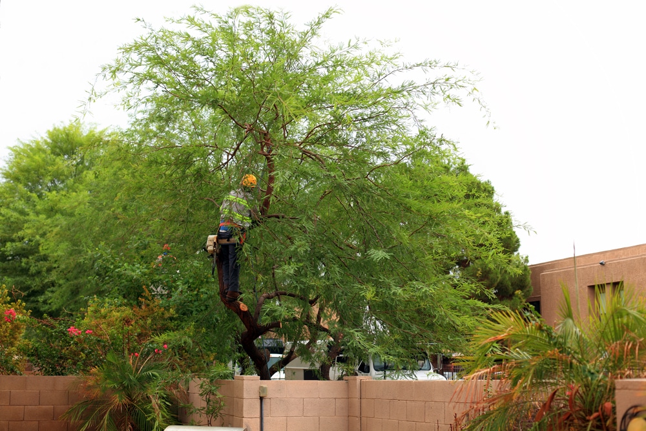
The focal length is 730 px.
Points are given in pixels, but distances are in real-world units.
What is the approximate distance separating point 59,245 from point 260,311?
9.89 meters

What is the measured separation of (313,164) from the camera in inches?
437

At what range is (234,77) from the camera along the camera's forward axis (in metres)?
10.8

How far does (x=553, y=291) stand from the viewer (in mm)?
33250

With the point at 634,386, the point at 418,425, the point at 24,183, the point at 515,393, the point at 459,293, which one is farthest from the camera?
the point at 24,183

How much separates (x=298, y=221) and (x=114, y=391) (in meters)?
3.68

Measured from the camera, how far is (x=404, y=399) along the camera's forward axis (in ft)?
28.1

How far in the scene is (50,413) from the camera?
1215cm

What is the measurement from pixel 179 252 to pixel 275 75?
3.87m

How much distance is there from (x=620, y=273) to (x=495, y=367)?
25.0 metres

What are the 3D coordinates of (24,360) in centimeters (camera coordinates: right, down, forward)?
(-528, 256, 1284)

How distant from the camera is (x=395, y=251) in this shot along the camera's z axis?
11.5 metres

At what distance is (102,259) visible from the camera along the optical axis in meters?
13.6

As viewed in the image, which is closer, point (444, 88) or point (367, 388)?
point (367, 388)

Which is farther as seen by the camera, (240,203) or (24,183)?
(24,183)

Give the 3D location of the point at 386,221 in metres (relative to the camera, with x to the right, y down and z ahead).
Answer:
(1.01, 0.10, 11.48)

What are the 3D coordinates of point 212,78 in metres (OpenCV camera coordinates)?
(-1.71, -2.11, 11.20)

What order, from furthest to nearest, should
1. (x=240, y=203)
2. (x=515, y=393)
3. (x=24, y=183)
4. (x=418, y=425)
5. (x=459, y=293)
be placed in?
(x=24, y=183)
(x=459, y=293)
(x=240, y=203)
(x=418, y=425)
(x=515, y=393)

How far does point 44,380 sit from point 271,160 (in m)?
5.40

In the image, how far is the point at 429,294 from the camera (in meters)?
11.0

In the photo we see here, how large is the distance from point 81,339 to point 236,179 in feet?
12.2

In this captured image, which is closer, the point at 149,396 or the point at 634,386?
the point at 634,386

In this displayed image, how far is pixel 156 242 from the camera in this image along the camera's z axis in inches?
529
